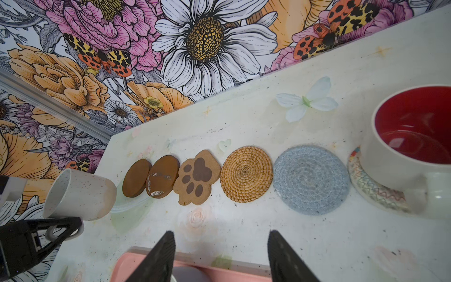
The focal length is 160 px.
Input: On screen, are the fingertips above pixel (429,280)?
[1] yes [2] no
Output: [1]
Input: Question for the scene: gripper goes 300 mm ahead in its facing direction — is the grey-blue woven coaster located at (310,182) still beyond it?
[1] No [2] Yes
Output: [1]
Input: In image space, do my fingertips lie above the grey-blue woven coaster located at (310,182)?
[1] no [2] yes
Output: [1]
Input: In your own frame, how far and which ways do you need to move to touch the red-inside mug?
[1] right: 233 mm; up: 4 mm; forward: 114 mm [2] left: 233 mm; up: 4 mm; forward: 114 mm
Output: [1]
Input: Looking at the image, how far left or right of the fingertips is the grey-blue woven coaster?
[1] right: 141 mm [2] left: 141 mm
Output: [1]
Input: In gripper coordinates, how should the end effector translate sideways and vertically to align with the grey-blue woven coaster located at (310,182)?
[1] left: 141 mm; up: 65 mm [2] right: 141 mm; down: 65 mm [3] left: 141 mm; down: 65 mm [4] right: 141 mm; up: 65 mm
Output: [2]
